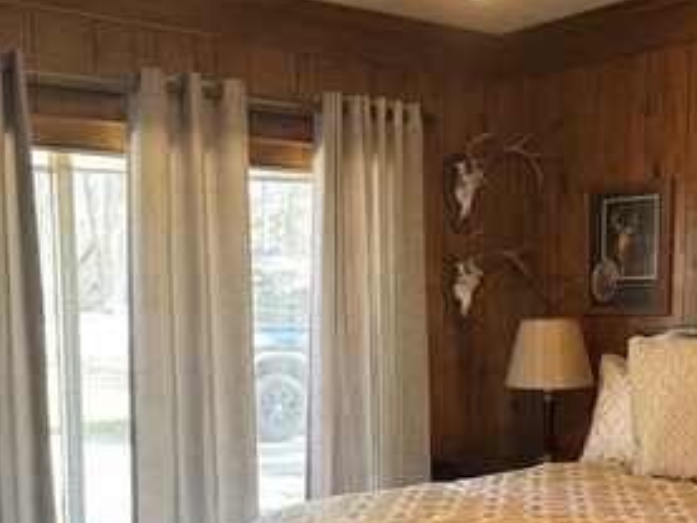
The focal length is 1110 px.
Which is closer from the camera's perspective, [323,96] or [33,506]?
[33,506]

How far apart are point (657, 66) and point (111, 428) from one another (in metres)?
2.56

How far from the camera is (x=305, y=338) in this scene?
14.8 ft

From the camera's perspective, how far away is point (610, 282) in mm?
4631

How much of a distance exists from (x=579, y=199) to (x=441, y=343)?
33.8 inches

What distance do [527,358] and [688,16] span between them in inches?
57.1

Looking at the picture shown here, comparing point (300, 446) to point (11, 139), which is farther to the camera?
point (300, 446)

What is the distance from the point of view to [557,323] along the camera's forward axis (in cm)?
449

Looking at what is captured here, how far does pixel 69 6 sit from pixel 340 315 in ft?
4.79

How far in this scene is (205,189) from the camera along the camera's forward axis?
407 centimetres

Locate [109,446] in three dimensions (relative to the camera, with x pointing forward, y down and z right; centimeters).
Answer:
(418, 70, -90)

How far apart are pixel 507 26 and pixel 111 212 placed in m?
1.87

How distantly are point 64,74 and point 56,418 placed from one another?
1213 mm

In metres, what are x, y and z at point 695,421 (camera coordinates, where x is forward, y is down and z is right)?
(3.41, 0.50, 1.09)

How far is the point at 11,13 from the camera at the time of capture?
12.5ft

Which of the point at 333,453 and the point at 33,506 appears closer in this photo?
the point at 33,506

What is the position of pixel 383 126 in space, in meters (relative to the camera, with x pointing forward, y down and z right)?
(4.52, -0.53, 0.14)

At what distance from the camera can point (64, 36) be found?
3916mm

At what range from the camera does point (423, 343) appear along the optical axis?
4568 mm

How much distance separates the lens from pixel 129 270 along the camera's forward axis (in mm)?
3915

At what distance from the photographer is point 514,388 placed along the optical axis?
15.7ft
